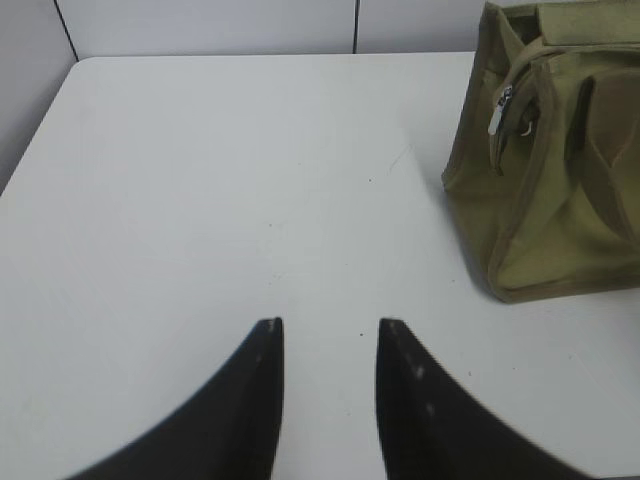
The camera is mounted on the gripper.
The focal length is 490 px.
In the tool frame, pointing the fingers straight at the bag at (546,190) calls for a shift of 0.17 metres to the right and 0.03 metres down.
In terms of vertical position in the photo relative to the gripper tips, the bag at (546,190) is further up.
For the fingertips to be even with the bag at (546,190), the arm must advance 0.26 metres.
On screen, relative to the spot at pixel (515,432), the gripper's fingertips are higher.
